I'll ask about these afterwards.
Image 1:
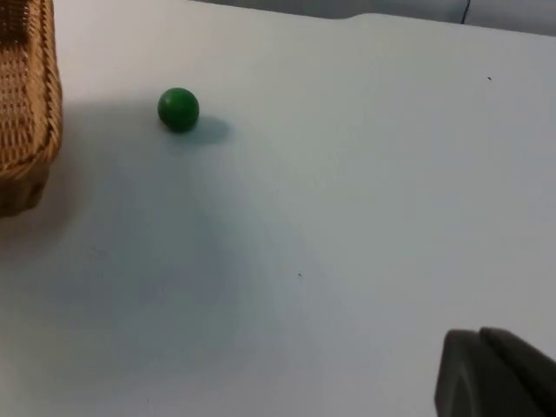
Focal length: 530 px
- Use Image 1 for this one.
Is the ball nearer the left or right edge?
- Left.
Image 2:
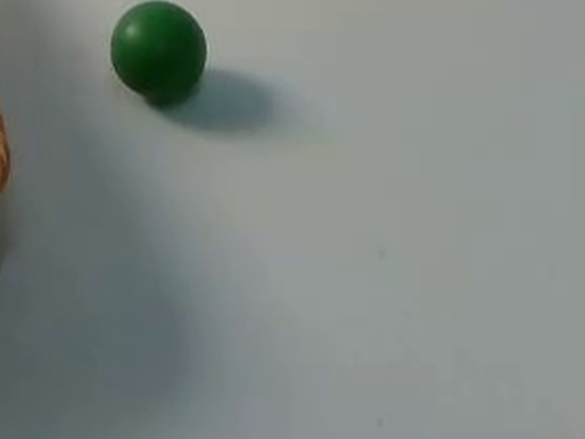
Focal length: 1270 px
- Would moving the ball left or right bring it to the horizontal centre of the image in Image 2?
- Right.
